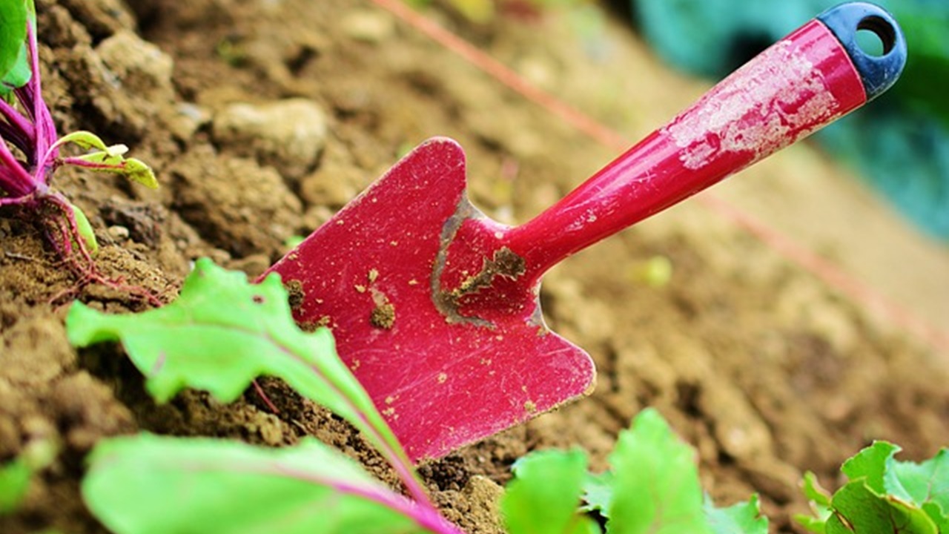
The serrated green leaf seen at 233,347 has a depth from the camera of 14.2 in.
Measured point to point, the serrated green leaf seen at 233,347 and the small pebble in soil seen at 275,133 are 9.0 in apart.
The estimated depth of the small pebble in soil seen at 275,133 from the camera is 22.7 in.
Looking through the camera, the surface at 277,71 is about 25.1 in away.
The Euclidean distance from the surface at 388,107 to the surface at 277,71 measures 2.7 in.
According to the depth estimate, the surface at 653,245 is 29.6 in from the camera.
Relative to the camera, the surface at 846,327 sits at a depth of 30.6 in.
